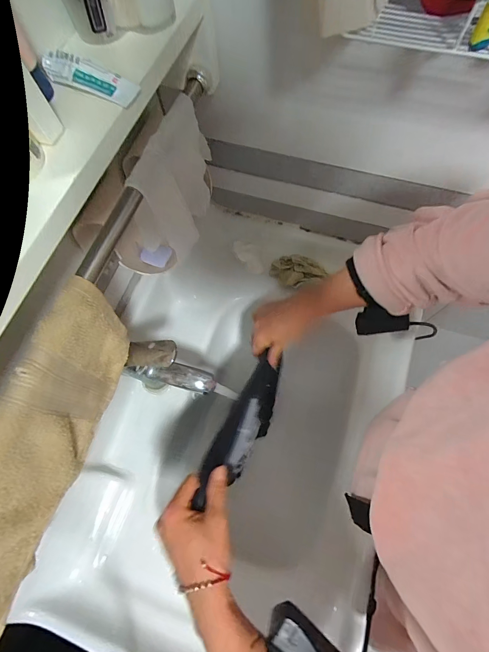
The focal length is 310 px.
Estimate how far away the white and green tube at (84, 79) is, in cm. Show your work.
Endpoints: (41, 60), (138, 95)
Real size ≈ 8.2 cm
Apparent size = √((138 − 41)² + (95 − 60)²) = 103 px
Distance from the camera = focal length × real size / apparent size = 310 × 8.2 / 103 = 24.7 cm
